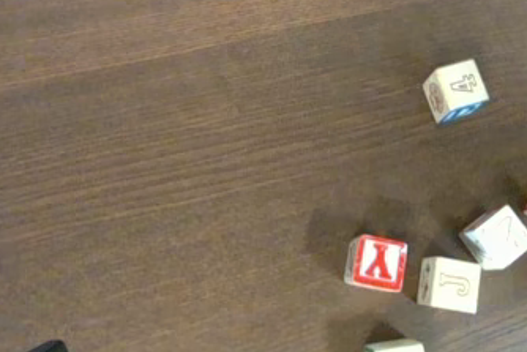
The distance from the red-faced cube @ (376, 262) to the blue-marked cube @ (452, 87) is 12.9 cm.
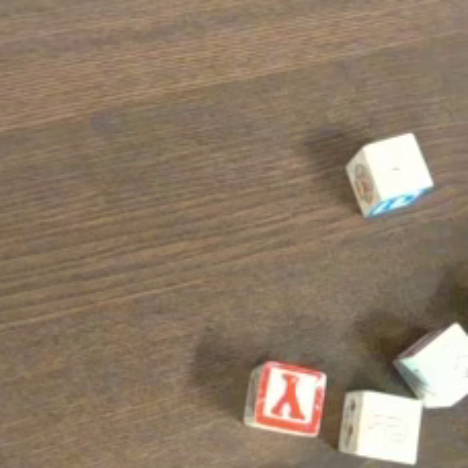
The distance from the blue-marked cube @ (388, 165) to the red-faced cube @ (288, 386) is 12.7 cm.
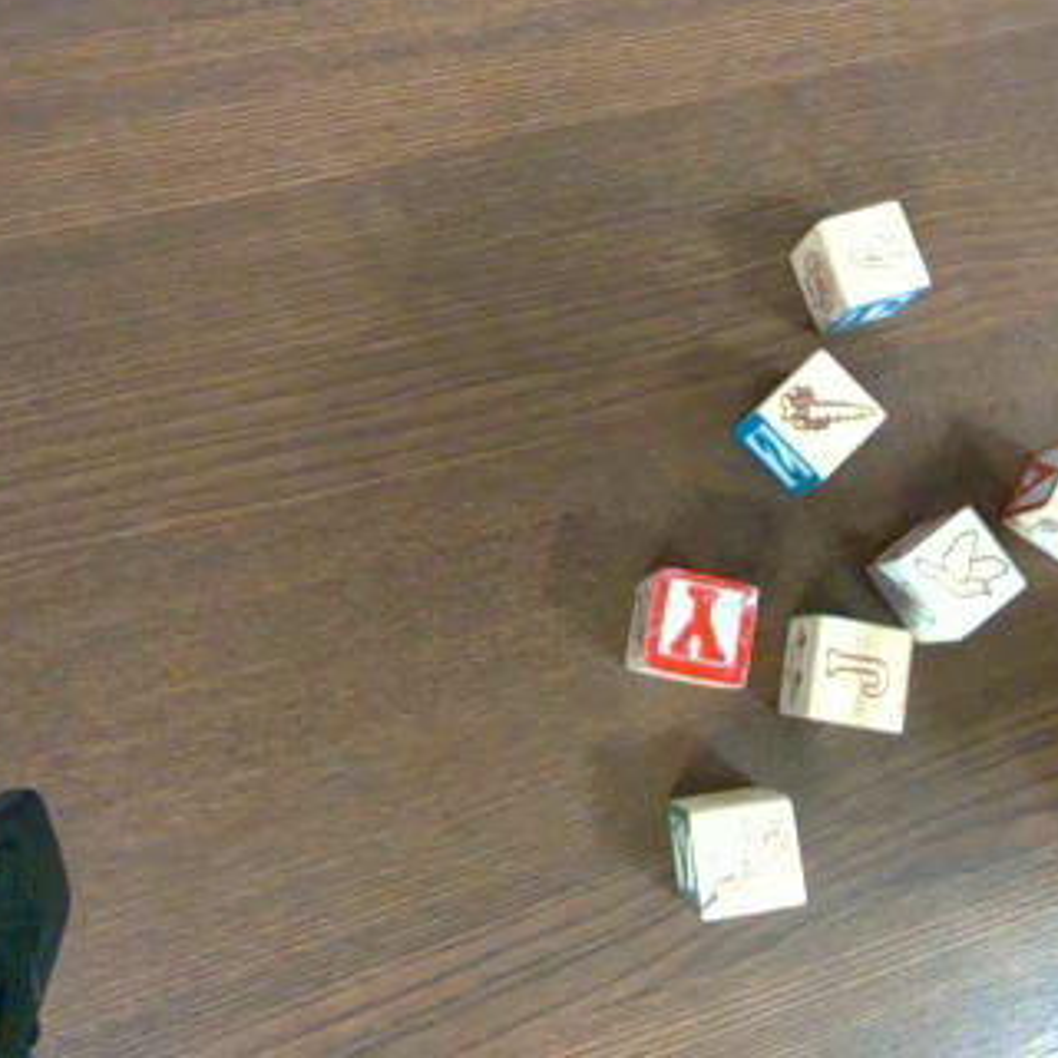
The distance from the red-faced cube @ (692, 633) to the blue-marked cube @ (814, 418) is 7.7 cm.
